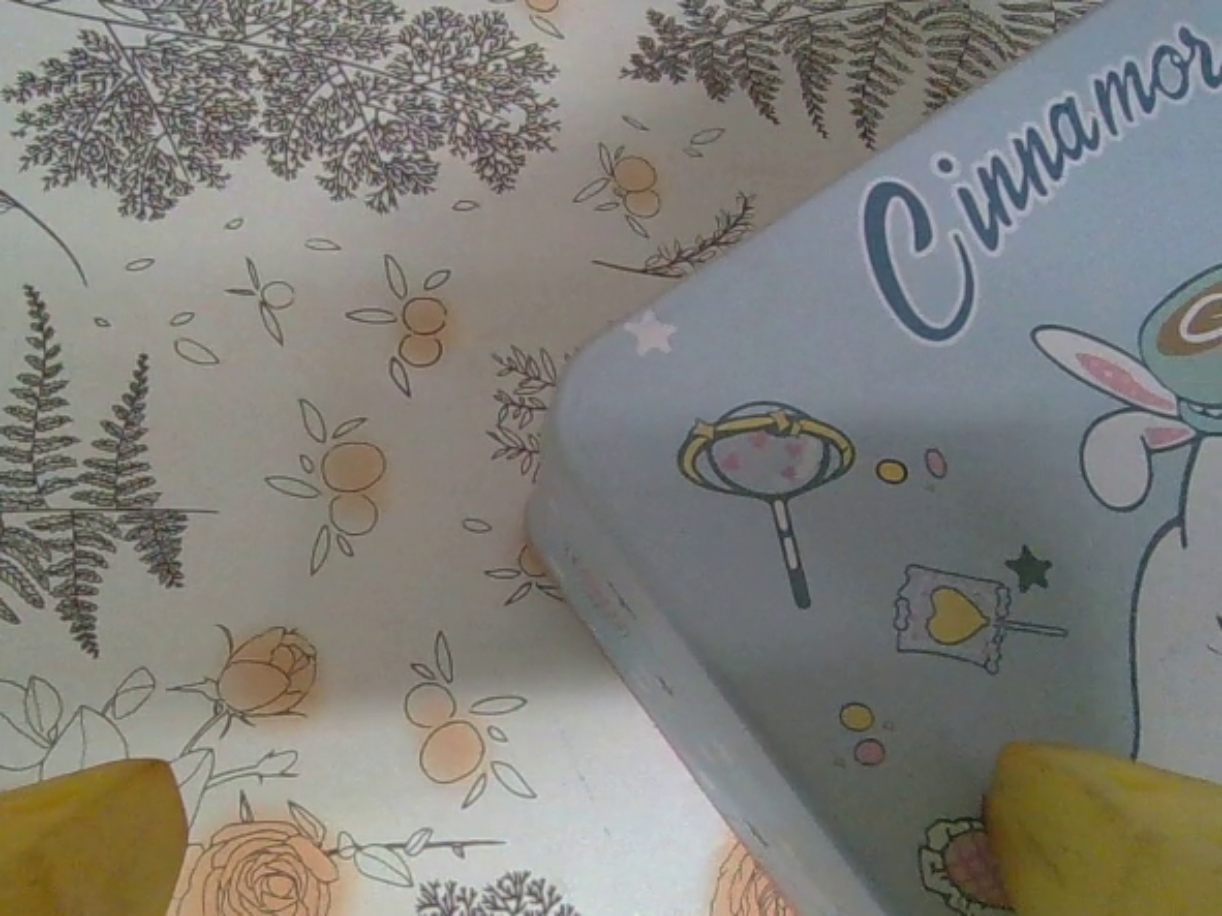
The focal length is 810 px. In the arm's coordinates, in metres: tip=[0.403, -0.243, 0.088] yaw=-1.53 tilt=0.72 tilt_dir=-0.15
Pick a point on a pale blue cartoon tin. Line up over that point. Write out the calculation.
Pale blue cartoon tin: at (875, 507)
Spot straight below the gripper: (526, 758)
Offset right in the picture ~ 0.037 m
Offset up in the picture ~ 0.033 m
Picture right, in the arm's axes = (cos(yaw), sin(yaw)) = (cos(-1.53), sin(-1.53)) = (0.041, -0.999)
Picture up, in the arm's axes = (-sin(yaw), cos(yaw)) = (0.999, 0.041)
Move = offset right * picture right + offset up * picture up = 0.037 * (0.041, -0.999) + 0.033 * (0.999, 0.041) = (0.034, -0.036) m
New position = tip + move = (0.403, -0.243) + (0.034, -0.036) = (0.437, -0.279) m
Distance to move = sqrt(0.034**2 + (-0.036)**2) = 0.050 m
Lined up before moving (within 0.02 m)? 0.050 >= 0.02, so no
